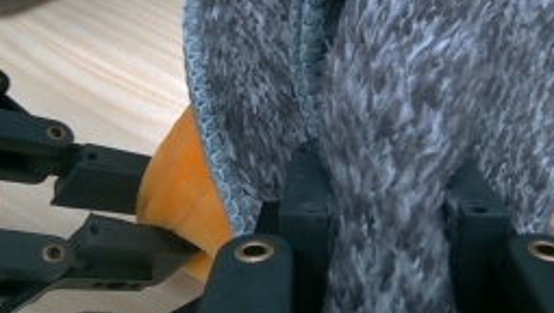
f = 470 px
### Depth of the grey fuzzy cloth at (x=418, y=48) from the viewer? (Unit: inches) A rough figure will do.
3

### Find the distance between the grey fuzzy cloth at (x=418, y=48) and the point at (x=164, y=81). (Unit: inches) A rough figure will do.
7

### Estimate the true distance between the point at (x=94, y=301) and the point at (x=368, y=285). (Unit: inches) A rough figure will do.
6

